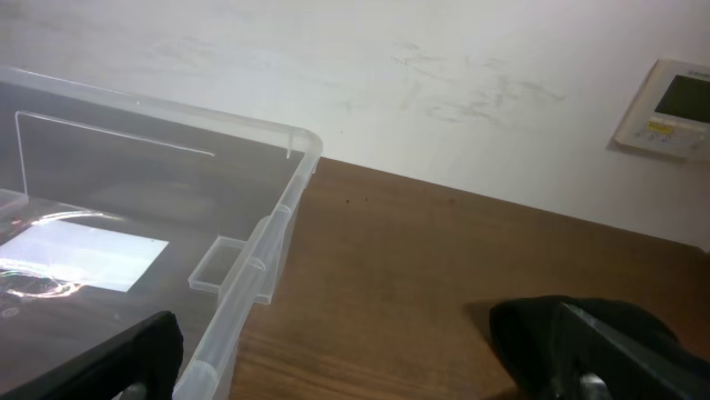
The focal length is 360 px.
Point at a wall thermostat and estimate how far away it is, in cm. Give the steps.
Location: (663, 127)
Opposite edges: (661, 152), (677, 63)
Span in the image = √((677 - 661)² + (152 - 63)²) = 90 px
True span ≈ 11.8 cm
Depth = focal length · true span / span in the image = 360 · 11.8 / 90 = 47.2 cm
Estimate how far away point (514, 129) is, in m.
0.540
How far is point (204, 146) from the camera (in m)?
0.335
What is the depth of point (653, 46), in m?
0.448
